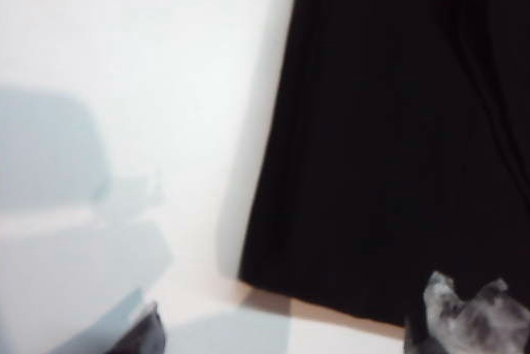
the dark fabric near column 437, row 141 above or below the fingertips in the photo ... above
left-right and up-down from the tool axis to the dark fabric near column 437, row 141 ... right: 0.062 m, down: 0.034 m
